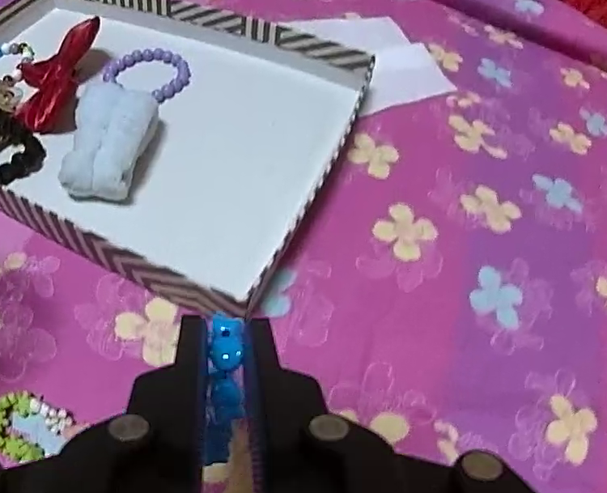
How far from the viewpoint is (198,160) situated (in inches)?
12.48

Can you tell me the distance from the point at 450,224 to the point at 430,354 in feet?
0.309

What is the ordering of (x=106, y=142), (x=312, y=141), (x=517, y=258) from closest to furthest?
(x=106, y=142) → (x=517, y=258) → (x=312, y=141)

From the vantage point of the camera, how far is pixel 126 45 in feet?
1.259

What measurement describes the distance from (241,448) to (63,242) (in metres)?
0.152

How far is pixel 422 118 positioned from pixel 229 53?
168 millimetres

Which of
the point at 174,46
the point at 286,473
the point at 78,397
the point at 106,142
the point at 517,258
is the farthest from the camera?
the point at 174,46

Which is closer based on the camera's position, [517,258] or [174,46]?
[517,258]

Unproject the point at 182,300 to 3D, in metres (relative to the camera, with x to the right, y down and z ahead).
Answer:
(-0.062, 0.029, 0.249)

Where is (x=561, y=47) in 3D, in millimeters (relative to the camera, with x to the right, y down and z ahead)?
(305, -215, 480)

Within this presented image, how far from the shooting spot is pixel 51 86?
31.5cm

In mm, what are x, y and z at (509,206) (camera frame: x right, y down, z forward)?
(149, -25, 334)

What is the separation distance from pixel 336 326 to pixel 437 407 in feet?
0.232

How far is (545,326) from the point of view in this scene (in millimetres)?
281

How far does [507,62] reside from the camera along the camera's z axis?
0.452 metres

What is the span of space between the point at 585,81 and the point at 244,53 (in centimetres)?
37.3

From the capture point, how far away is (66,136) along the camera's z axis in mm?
315

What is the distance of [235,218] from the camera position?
295 mm

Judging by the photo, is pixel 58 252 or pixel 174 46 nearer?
pixel 58 252

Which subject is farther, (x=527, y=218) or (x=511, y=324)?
(x=527, y=218)

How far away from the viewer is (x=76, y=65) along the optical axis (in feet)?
1.184

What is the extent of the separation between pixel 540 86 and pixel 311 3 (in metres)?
0.248

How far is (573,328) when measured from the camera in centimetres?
28.3
